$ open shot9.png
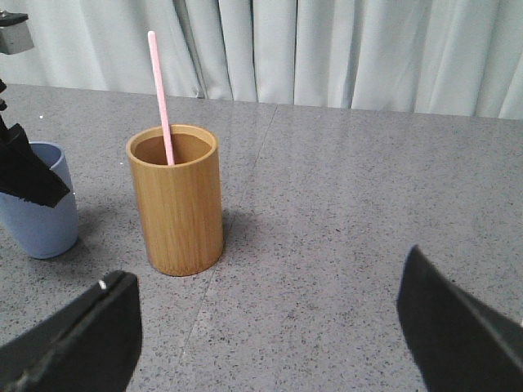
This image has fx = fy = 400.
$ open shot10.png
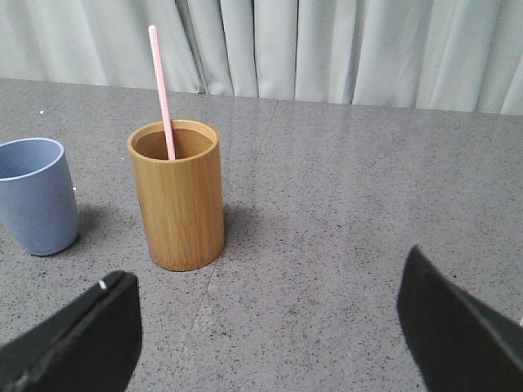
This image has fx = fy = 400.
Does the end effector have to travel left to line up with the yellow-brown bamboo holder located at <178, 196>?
yes

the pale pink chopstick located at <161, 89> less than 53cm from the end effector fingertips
yes

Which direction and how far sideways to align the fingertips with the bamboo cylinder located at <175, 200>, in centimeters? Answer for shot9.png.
7.7cm to the left

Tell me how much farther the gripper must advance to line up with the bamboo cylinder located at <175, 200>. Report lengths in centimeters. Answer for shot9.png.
around 22.6cm

